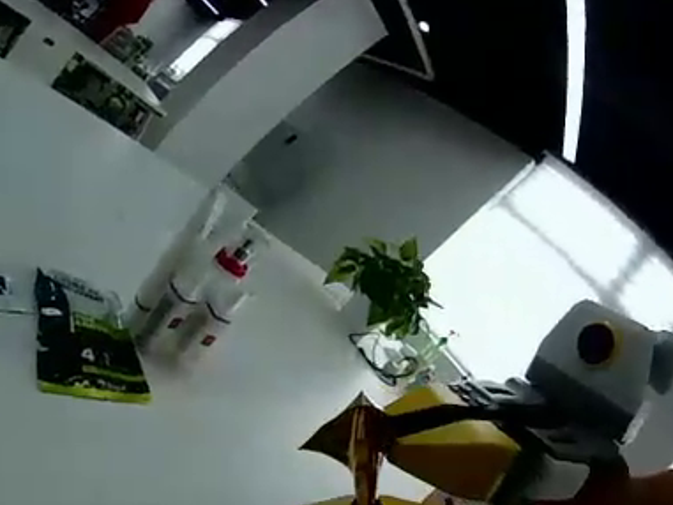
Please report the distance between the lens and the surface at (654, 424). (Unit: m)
roughly 1.63 metres

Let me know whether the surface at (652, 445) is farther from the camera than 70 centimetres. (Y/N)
Y

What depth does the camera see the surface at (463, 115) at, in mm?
roughly 3113 millimetres

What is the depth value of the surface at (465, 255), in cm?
roughly 268 centimetres

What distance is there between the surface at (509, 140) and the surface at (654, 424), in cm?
roughly 251 centimetres

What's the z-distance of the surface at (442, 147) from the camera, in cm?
roughly 306 centimetres

